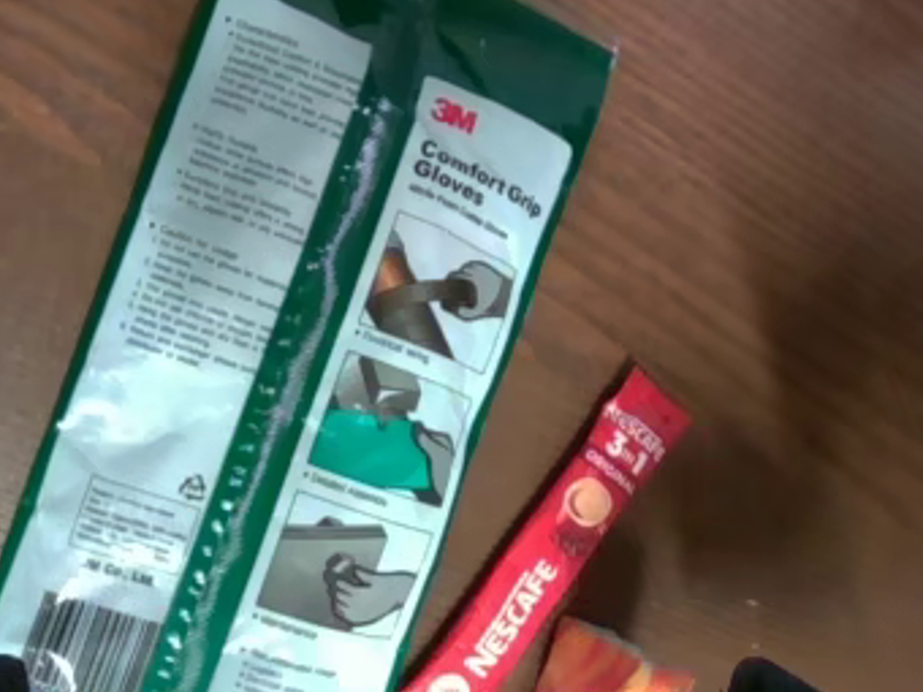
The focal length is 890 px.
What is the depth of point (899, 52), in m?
0.357
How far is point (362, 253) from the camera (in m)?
0.281
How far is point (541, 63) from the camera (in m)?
0.305
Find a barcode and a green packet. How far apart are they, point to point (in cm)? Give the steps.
Barcode: pixel (85, 649), depth ≈ 26.8 cm
Green packet: pixel (375, 123), depth ≈ 28.2 cm
Difference across the image ≈ 18.7 cm
Depth difference = 28.2 - 26.8 = 1.4 cm
Distance = √(difference across the image² + depth difference²) = √(18.7² + 1.4²) = 18.8 cm
